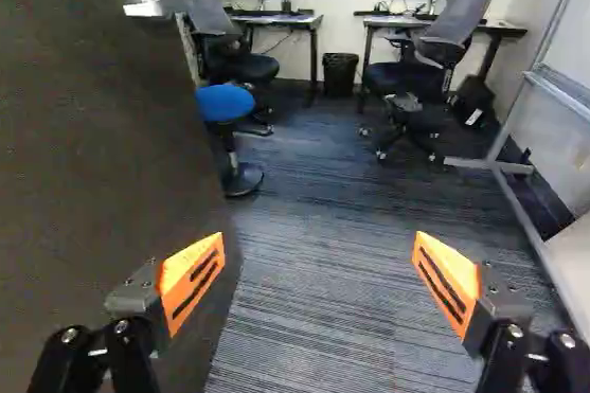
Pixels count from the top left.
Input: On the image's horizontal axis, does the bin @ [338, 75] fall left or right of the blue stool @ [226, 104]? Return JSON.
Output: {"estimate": "right"}
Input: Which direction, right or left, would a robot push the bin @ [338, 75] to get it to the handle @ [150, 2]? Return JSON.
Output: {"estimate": "left"}
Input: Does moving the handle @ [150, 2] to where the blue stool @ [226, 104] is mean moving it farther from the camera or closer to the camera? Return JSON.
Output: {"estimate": "farther"}
